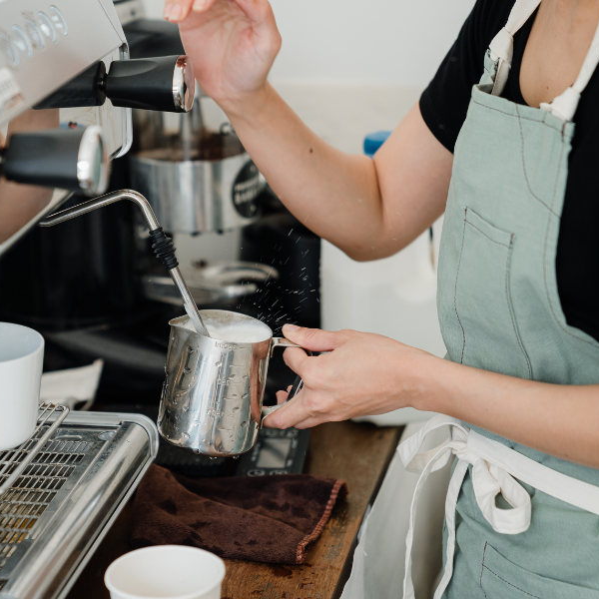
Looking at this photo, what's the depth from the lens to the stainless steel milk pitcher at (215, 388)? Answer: About 96.2 cm.
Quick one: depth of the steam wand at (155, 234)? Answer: About 93.8 cm.
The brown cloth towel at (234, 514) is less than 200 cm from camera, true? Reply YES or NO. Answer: YES.
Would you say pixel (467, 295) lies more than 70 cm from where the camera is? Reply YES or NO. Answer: YES.
